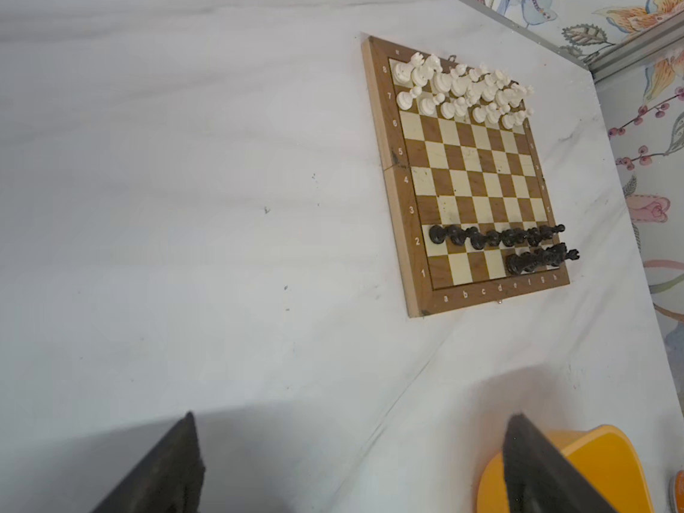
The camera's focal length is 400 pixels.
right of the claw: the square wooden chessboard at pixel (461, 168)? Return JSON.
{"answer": true}

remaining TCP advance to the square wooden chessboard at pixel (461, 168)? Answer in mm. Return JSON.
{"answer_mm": 313}

